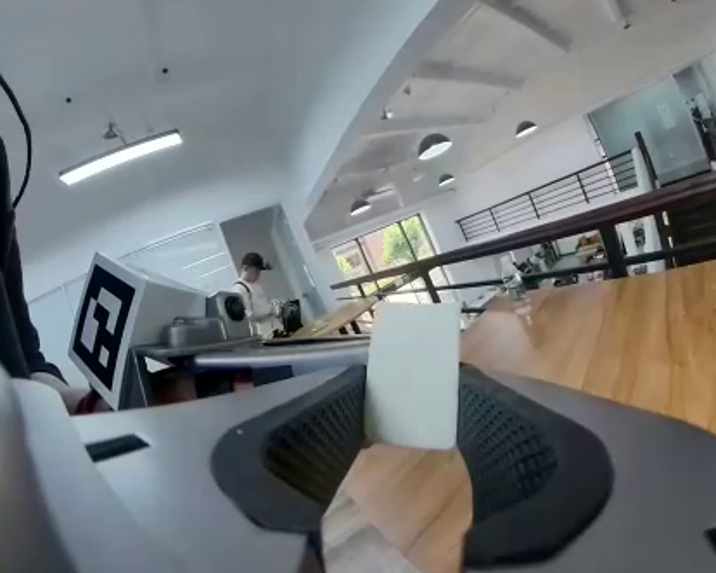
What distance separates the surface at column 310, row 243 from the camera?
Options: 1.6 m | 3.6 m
3.6 m

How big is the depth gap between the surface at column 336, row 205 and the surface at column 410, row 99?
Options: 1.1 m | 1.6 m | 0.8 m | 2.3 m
2.3 m

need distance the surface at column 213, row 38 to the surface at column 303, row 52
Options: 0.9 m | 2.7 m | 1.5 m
0.9 m

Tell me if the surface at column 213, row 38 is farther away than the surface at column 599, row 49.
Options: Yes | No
No

